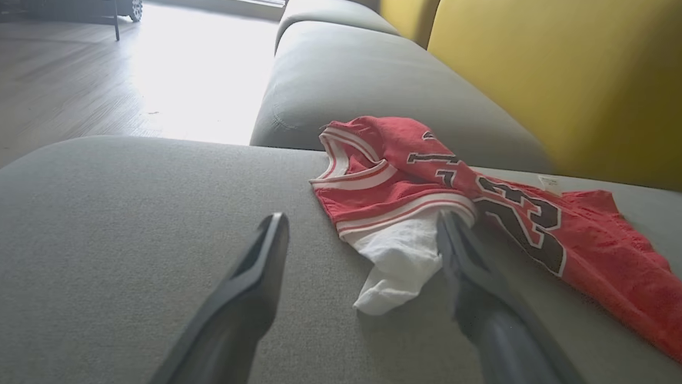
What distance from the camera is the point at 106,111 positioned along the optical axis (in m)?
1.27

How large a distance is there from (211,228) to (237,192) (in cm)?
5.7

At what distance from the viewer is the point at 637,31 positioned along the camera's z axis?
22.67 inches

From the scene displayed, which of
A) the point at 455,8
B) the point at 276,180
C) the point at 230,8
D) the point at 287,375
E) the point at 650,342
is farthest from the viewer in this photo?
the point at 230,8

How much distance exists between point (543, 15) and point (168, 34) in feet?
7.06

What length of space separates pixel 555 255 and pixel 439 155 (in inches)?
5.09

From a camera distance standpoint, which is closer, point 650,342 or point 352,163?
point 650,342

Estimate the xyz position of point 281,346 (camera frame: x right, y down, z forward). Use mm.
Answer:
(-35, 91, 230)

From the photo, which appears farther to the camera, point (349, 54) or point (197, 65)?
point (197, 65)

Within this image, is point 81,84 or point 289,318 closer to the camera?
point 289,318

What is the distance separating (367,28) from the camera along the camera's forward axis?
155.2cm

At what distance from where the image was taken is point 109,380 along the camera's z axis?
204 millimetres

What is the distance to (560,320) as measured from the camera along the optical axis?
26.9 centimetres

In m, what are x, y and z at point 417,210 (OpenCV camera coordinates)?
(0.061, 0.015, 0.305)

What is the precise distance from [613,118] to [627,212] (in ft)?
0.91

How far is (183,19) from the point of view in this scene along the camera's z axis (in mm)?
2620

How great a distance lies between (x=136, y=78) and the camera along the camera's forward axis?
1559 mm

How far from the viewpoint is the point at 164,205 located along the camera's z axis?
328mm

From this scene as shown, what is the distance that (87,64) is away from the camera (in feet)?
5.28

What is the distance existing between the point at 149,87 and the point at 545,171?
1455 mm

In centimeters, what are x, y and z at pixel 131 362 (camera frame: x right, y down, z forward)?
(-11.4, 9.3, 21.3)

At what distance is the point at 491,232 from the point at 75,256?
1.096 ft

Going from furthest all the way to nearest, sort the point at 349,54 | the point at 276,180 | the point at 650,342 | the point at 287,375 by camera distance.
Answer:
the point at 349,54
the point at 276,180
the point at 650,342
the point at 287,375
